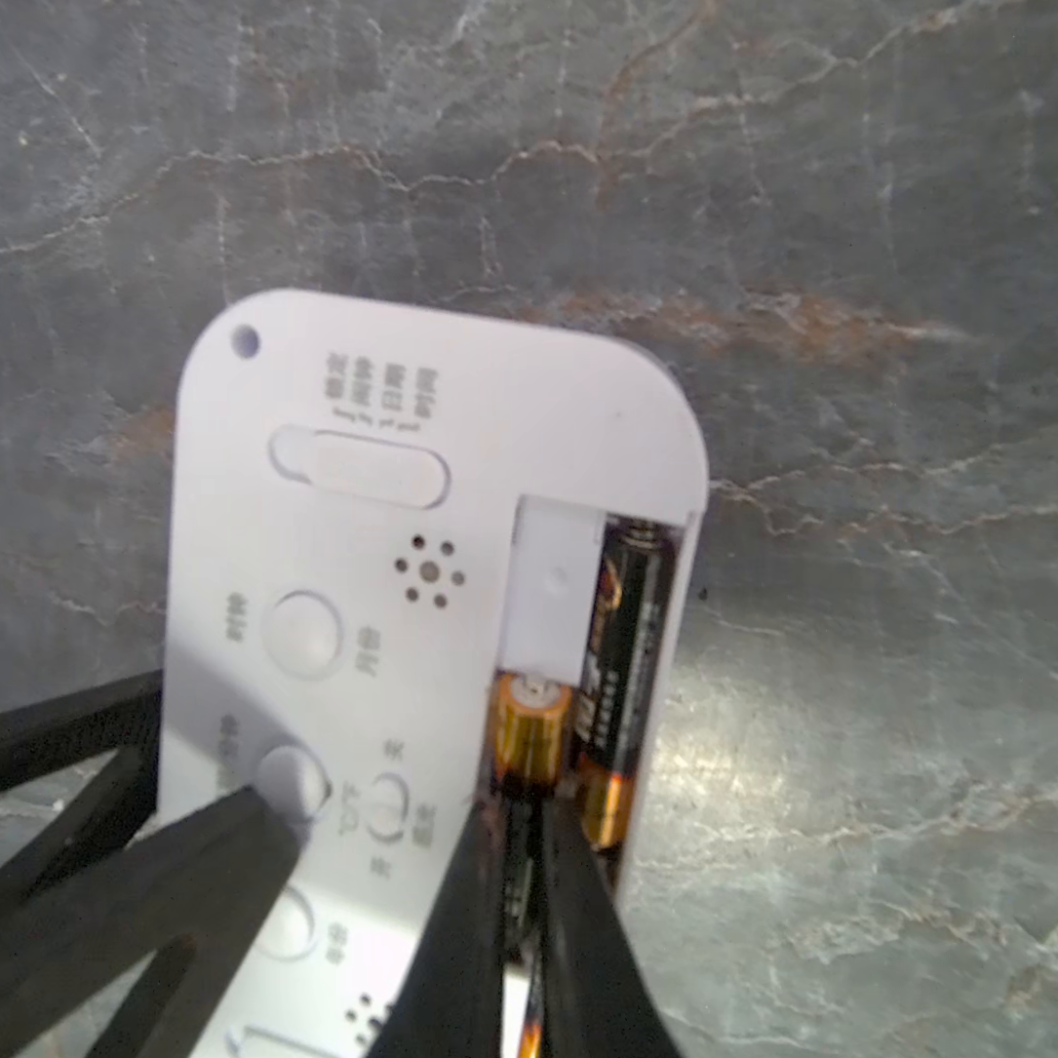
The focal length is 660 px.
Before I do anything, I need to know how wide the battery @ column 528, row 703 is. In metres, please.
0.010 m
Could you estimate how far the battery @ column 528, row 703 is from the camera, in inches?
3.5 in
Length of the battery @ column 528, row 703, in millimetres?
15 mm
